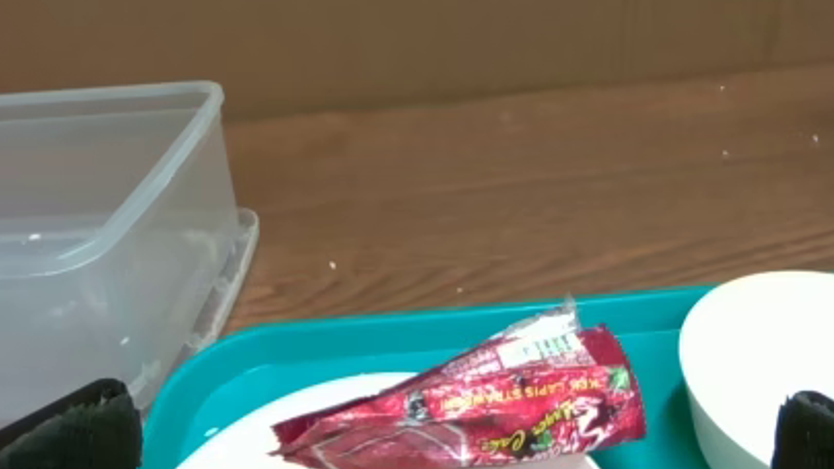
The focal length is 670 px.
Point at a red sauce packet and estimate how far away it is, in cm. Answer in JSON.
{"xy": [532, 398], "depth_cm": 24.9}
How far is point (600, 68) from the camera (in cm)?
61.4
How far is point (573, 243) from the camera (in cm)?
41.1
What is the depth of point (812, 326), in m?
0.273
